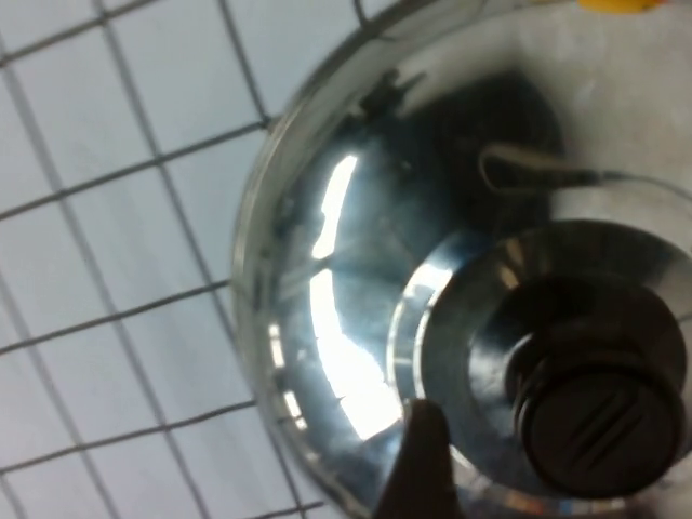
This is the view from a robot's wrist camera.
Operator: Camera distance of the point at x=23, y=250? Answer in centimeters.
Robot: 27.4cm
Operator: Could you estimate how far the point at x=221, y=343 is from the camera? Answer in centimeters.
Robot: 27.2cm
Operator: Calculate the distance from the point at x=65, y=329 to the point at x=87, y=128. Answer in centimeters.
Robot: 8.8cm
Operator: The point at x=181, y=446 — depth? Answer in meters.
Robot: 0.291m
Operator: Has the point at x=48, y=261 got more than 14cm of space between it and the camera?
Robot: Yes
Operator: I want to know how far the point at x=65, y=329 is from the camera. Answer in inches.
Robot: 11.1in
